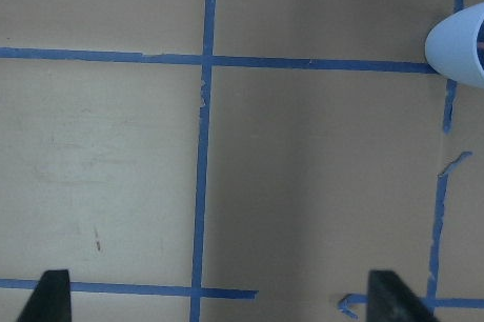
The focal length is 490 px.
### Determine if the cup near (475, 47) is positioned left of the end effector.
no

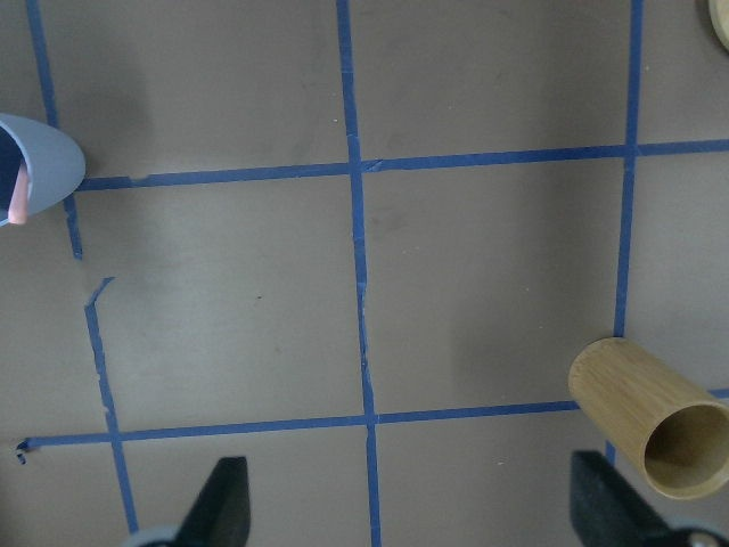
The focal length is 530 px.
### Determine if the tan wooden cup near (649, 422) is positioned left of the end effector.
no

